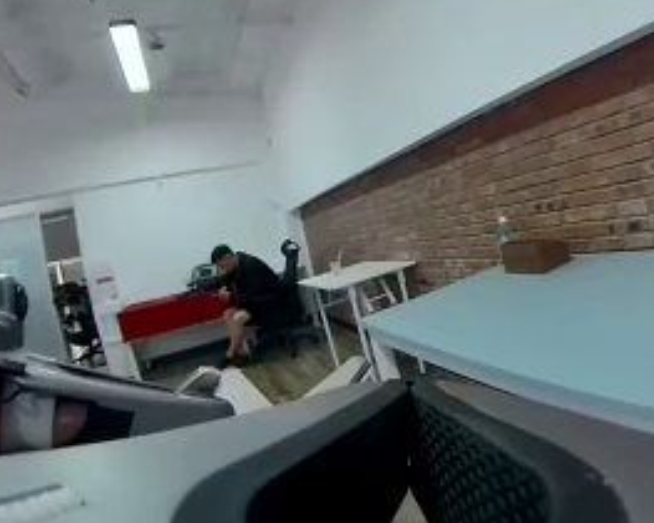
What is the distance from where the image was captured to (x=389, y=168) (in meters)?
2.40

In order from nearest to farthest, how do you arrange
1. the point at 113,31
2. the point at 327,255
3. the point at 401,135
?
the point at 401,135 < the point at 113,31 < the point at 327,255

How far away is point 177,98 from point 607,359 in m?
5.06

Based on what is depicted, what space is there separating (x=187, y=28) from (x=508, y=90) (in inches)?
126.17

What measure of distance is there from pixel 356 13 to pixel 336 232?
2.08 meters

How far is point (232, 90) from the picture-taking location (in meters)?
4.60

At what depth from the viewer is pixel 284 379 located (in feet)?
9.97

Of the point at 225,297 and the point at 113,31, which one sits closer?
the point at 113,31

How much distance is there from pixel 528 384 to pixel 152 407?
0.61m

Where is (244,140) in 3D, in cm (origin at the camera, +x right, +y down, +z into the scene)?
(-107.8, -150.2, 467.7)

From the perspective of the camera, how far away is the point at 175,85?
4319 millimetres

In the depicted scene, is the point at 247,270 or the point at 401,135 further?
the point at 247,270

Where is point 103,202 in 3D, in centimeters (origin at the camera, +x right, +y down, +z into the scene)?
(-265.7, -61.3, 426.2)

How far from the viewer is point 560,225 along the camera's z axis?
125.9 centimetres

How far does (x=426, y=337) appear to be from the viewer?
0.92 metres

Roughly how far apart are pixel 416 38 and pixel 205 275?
10.507 ft

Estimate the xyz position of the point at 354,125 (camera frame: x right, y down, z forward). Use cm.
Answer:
(16.6, -91.2, 243.2)

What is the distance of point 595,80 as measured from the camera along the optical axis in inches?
37.03

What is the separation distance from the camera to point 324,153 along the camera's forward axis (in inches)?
120.95

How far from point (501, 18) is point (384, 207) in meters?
1.64

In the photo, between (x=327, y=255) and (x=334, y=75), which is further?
(x=327, y=255)

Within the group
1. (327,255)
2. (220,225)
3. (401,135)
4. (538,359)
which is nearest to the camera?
(538,359)

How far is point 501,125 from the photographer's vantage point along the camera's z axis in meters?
1.41
